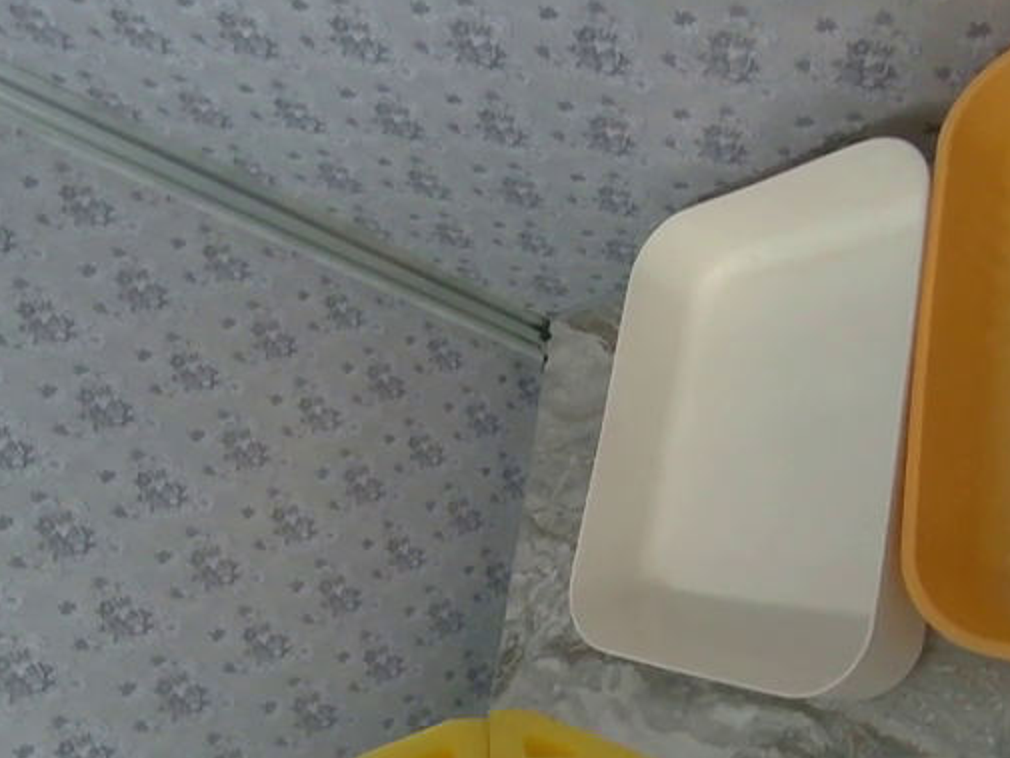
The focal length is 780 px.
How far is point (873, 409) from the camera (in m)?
0.532
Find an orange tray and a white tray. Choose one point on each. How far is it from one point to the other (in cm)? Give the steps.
Orange tray: at (1009, 465), depth ≈ 44.5 cm
White tray: at (739, 545), depth ≈ 59.5 cm
Offset in the image plane ≈ 12.4 cm
Depth offset = 59.5 − 44.5 = 15.0 cm
Straight-line distance = √(offset in the image plane² + depth offset²) = √(12.4² + 15.0²) = 19.5 cm
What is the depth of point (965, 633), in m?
0.383
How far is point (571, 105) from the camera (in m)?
0.586
